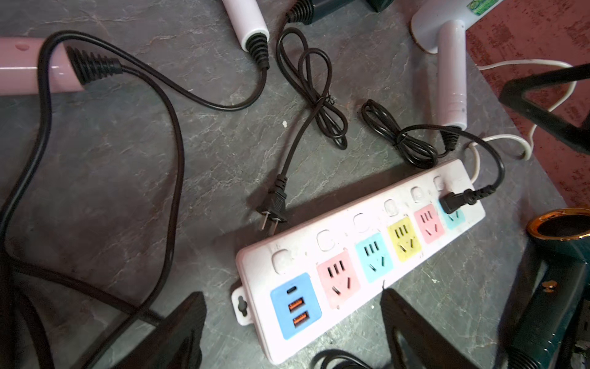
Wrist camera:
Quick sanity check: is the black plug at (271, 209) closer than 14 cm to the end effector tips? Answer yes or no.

Yes.

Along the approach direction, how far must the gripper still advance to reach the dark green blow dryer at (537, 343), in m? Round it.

Approx. 0.07 m.

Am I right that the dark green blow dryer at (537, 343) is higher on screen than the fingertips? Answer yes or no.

No.

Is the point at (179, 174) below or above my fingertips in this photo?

The point at (179, 174) appears above the fingertips in the photo.

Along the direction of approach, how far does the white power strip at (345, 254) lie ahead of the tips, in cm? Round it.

The white power strip at (345, 254) is 7 cm ahead.

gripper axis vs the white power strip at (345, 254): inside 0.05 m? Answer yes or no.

No.

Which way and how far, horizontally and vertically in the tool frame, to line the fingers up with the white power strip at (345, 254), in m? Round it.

The in-plane displacement from the gripper axis to the white power strip at (345, 254) amounts to 0.05 m right and 0.05 m down.

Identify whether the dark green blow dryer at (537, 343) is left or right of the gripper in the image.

Right for the dark green blow dryer at (537, 343).

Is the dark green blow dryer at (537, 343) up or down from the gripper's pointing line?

In the tool frame, pointing straight at the dark green blow dryer at (537, 343) requires the gripper to move down.

